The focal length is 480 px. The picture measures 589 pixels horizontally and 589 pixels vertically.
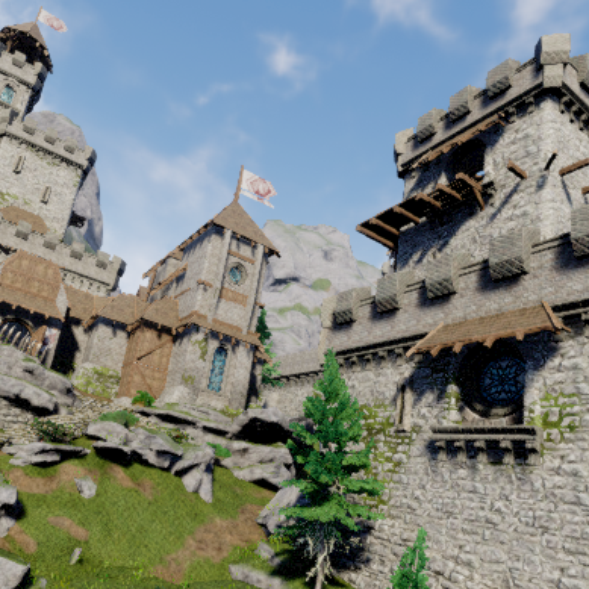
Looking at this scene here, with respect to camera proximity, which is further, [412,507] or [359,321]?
[359,321]

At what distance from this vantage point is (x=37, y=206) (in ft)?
189

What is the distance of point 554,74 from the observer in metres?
30.5

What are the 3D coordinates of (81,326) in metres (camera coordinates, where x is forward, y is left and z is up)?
(40.71, 18.99, -2.86)

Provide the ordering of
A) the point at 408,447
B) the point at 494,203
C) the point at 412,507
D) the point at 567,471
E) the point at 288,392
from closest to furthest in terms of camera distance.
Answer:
the point at 567,471
the point at 412,507
the point at 408,447
the point at 494,203
the point at 288,392

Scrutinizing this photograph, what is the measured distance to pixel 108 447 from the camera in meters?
23.4

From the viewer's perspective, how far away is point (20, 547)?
16711 mm

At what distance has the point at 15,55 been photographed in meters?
62.5

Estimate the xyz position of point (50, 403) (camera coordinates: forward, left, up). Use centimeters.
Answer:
(2767, 1516, -677)

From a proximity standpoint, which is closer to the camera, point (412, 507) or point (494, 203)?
point (412, 507)

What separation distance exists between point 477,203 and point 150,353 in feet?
83.0

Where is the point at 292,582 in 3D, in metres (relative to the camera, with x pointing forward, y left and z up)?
(19.46, 0.05, -12.30)

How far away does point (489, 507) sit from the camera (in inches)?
713

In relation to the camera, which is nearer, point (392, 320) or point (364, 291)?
point (392, 320)

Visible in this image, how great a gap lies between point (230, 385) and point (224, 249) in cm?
1142

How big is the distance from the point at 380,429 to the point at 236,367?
59.4ft

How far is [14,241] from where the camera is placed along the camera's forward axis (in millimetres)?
49840

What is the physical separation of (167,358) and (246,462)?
1174 cm

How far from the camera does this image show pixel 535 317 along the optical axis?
18920 mm

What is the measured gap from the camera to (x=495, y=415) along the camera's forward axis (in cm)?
1998

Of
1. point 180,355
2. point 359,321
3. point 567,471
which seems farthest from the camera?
point 180,355

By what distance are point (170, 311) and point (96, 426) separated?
17258 millimetres

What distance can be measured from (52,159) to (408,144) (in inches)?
1768
